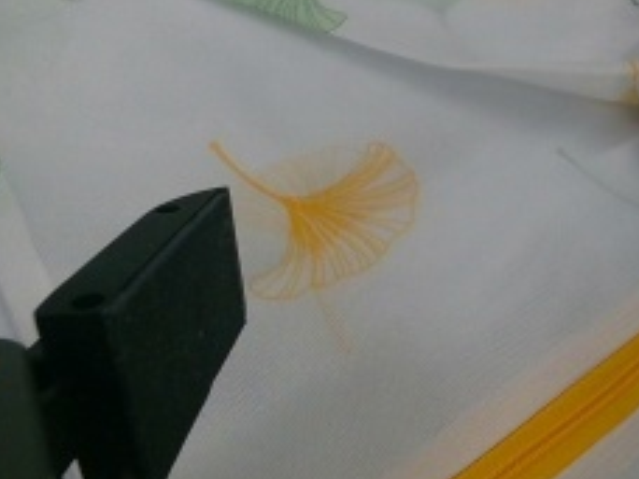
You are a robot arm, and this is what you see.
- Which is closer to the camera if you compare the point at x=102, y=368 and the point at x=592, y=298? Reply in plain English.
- Looks like the point at x=102, y=368.
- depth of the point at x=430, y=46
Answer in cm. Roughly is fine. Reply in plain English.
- I'd estimate 19cm.
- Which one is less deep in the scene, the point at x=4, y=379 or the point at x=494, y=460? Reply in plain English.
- It looks like the point at x=4, y=379 is nearer.
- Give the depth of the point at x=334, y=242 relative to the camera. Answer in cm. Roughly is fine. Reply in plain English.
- 16cm or so.
